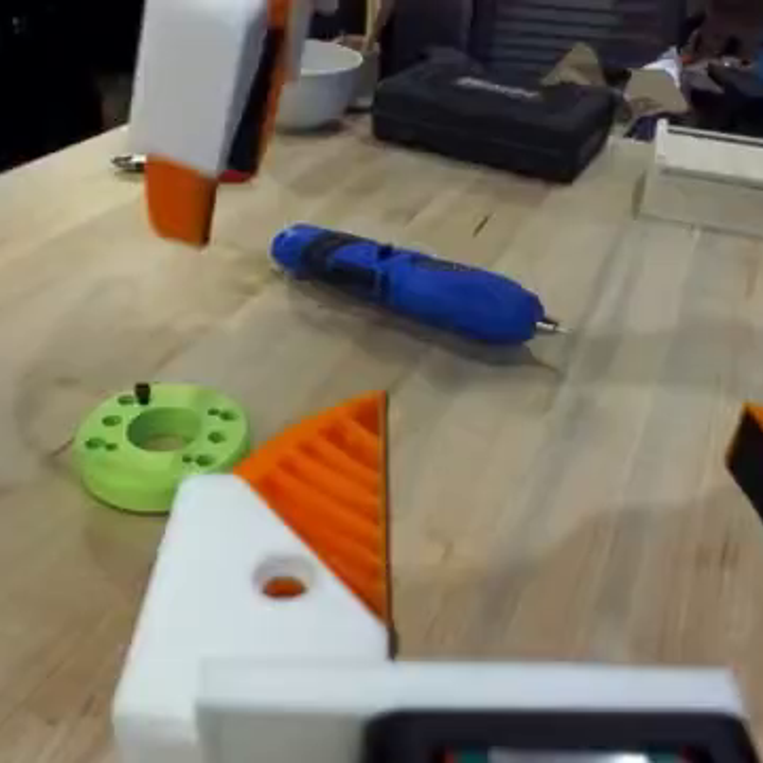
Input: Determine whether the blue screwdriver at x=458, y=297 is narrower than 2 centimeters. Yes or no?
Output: No
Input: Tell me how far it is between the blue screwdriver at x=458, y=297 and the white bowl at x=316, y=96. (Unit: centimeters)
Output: ~41 centimeters
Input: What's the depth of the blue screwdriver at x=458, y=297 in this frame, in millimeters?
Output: Maybe 508 millimeters.
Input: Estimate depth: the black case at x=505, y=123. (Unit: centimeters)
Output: That's 77 centimeters.
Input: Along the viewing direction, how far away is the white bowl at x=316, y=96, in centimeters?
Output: Roughly 81 centimeters from the viewpoint.
